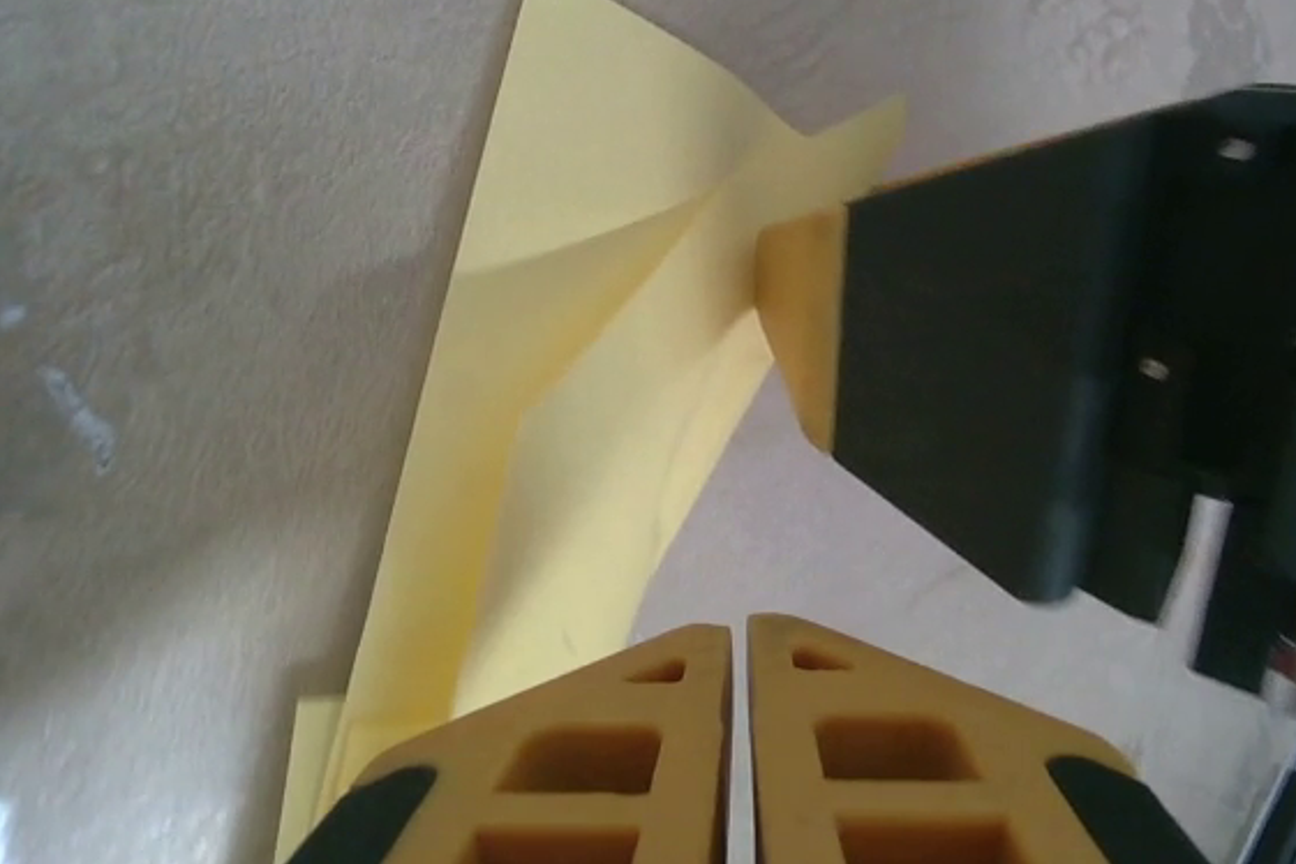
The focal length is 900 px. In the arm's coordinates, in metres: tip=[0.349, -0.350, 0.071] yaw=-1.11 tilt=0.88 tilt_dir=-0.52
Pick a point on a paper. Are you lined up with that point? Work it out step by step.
Paper: at (599, 366)
Spot straight below the gripper: (493, 563)
Offset right in the picture ≈ 0.017 m
Offset up in the picture ≈ 0.027 m
Picture right, in the arm's axes = (cos(yaw), sin(yaw)) = (cos(-1.11), sin(-1.11)) = (0.445, -0.896)
Picture up, in the arm's axes = (-sin(yaw), cos(yaw)) = (0.896, 0.445)
Move = offset right · picture right + offset up · picture up = 0.017 · (0.445, -0.896) + 0.027 · (0.896, 0.445) = (0.032, -0.003) m
Goal = tip + move = (0.349, -0.350) + (0.032, -0.003) = (0.381, -0.353) m
Length of the move = √(0.032² + (-0.003)²) = 0.032 m
Lined up (within 0.02 m)? 0.032 ≥ 0.02, so no
